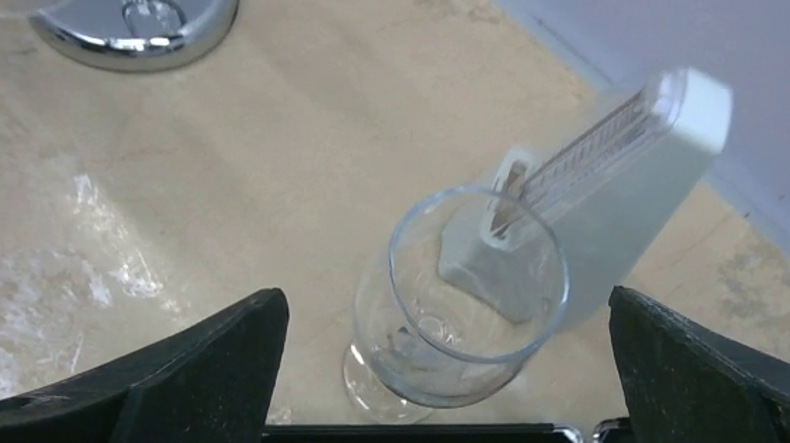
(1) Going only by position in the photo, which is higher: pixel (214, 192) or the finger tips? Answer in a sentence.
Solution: In the photo, pixel (214, 192) appears higher than the finger tips.
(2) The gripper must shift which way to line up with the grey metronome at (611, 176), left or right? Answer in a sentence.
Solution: To reach the grey metronome at (611, 176), the hand has to go right.
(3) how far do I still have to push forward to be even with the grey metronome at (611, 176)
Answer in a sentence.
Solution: Measured along the approach axis, the fingertips are short of the grey metronome at (611, 176) by 104 mm.
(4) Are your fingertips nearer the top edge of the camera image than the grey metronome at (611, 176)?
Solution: No.
